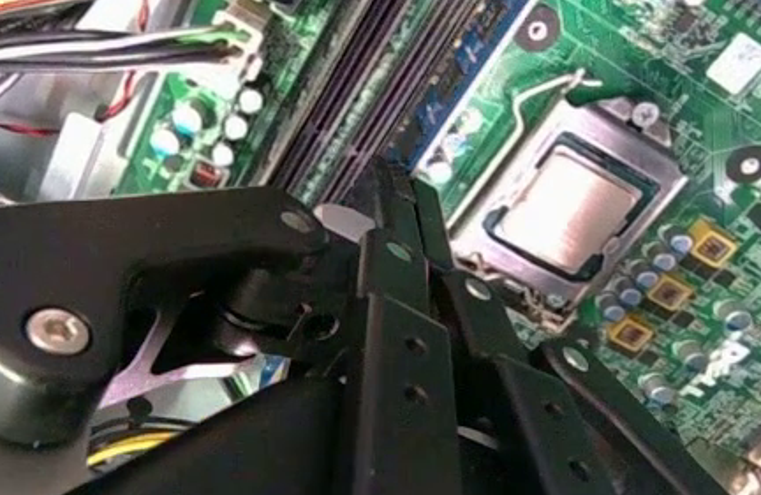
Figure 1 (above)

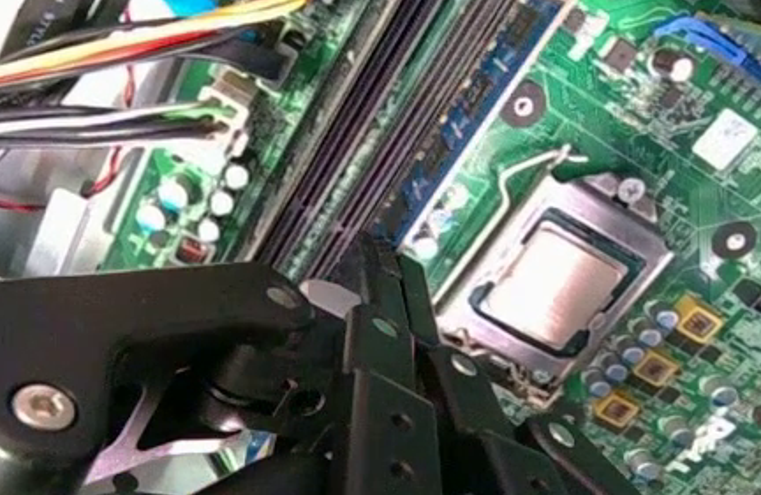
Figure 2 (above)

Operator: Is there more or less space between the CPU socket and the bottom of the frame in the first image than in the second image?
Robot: more
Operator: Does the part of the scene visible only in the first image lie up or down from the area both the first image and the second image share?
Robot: down
